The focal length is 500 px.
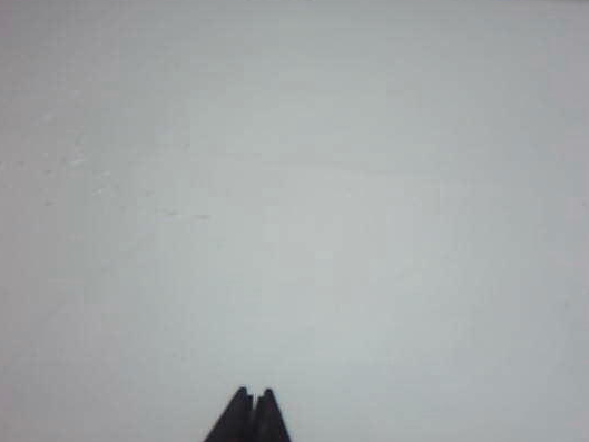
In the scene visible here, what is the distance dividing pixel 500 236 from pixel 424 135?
0.109 metres

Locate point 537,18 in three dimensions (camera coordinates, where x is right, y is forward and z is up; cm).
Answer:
(25.8, 53.3, 21.6)

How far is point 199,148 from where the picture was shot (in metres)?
0.358

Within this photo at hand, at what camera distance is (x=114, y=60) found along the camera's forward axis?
0.465 meters

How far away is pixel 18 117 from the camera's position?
1.283 ft

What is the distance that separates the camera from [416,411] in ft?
0.693

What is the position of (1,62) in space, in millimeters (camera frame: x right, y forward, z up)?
(-266, 466, 144)

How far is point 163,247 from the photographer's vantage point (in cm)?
28.5

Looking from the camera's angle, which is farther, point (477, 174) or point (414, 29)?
point (414, 29)

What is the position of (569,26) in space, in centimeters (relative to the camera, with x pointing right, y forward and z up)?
(28.4, 51.7, 20.1)

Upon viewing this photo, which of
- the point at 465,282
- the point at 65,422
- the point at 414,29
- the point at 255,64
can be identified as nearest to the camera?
the point at 65,422

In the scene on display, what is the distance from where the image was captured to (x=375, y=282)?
0.263 m

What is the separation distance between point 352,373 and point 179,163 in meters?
0.191

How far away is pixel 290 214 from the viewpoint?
0.998 ft

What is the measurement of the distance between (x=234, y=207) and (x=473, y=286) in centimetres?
14.4

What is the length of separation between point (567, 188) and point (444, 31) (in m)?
0.258

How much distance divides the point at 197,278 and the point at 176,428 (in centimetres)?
8.0

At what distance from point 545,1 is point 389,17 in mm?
189

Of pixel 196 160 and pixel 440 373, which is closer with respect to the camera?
pixel 440 373

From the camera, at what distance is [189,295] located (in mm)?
259

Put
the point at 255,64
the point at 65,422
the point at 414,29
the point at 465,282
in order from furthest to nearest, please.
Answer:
the point at 414,29 > the point at 255,64 > the point at 465,282 > the point at 65,422

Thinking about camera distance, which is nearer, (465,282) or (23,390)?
(23,390)

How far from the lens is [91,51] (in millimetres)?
480
